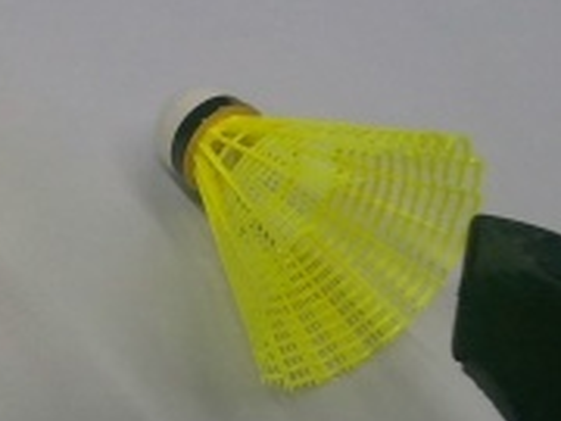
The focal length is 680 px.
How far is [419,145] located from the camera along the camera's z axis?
5.79 inches

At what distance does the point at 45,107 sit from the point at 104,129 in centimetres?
1.9

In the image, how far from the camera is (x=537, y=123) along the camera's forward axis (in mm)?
248

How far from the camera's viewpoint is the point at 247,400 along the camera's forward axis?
15.6 centimetres

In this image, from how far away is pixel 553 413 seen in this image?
84mm

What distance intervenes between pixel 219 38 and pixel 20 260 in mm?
112

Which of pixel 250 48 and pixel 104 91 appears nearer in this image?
pixel 104 91

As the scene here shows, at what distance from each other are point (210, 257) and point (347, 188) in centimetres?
3.9

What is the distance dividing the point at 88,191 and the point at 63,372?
0.175 ft

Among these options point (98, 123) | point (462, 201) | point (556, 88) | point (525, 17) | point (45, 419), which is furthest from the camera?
point (525, 17)

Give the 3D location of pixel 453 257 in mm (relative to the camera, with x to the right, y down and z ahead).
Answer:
(39, 11, 167)

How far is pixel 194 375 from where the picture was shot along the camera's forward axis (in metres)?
0.156

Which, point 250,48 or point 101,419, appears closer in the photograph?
point 101,419

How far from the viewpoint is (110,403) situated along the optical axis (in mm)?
146

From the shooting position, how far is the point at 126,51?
0.219m

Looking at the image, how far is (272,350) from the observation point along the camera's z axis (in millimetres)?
163

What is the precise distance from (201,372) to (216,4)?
145 mm

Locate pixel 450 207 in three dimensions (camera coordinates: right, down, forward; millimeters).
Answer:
(37, -1, 162)

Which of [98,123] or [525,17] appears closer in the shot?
[98,123]

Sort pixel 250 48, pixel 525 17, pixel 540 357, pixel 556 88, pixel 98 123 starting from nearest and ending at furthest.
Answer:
pixel 540 357 < pixel 98 123 < pixel 250 48 < pixel 556 88 < pixel 525 17

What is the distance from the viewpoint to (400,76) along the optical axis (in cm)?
24.6

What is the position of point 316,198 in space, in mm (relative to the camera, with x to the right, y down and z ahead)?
(8, -3, 171)

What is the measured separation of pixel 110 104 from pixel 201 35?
0.048m
